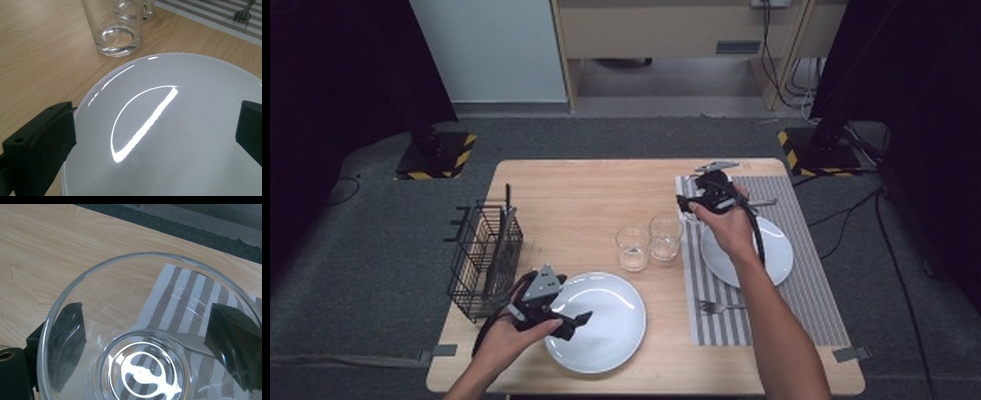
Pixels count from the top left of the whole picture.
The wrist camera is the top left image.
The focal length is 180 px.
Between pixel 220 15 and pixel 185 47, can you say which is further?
pixel 220 15

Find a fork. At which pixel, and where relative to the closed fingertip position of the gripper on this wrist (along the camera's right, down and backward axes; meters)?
(245, 12), offset (0.172, -0.146, -0.166)

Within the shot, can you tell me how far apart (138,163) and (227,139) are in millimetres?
83

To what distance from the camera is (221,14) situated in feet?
0.925

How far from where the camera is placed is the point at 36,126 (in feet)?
0.220

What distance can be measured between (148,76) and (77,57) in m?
0.104

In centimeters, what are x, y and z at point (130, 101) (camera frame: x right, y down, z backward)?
(0.0, 0.4, -18.1)

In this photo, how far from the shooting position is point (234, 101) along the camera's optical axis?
0.175m

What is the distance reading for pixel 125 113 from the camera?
0.572ft

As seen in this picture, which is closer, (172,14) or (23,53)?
(23,53)

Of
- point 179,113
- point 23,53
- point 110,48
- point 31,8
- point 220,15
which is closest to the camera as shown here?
point 179,113

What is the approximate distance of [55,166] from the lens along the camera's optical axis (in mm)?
73

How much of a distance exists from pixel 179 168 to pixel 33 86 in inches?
7.13

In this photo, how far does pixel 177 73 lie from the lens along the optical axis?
195 mm

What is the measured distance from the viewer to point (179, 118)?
0.171 meters

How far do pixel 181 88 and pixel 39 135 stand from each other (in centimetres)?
15.4

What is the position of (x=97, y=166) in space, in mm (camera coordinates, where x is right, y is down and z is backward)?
(-27, 55, -143)

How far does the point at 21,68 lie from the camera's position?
228 millimetres

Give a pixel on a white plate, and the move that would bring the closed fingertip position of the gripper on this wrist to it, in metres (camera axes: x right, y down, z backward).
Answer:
(174, 122), offset (0.029, 0.016, -0.055)
